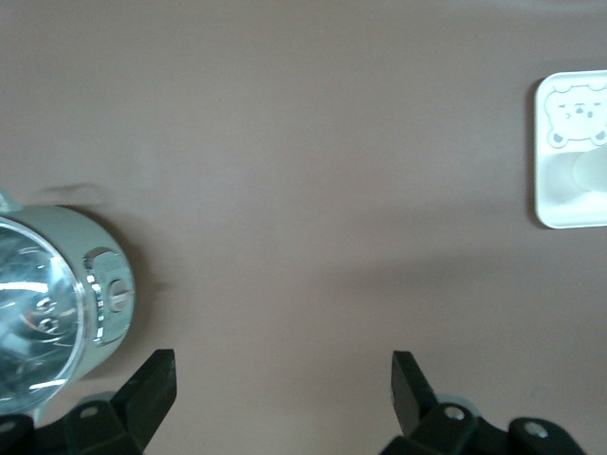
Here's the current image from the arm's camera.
Which is at a greater distance from the camera, the point at 31,389 or the point at 112,170?

the point at 112,170

How far from the point at 387,109 is the point at 240,112 (centimetres)? No need to be exact. Spell it out.

twenty-one centimetres

Find out if the point at 413,208 is farther than 100 centimetres from the camera

no

Give the 3D distance separating the point at 156,129 and the point at 112,170. Give it in centimetres. No need to be exact. Spell it out.

nine centimetres

For this image, determine the depth of the point at 238,65. Give it in centimetres. No need to be exact. Spell it out.

fifty-two centimetres

Tell me the distance between the point at 238,65 and the point at 31,389. Give it in centimetres. No need to be exact. Spell it out.

fifty centimetres

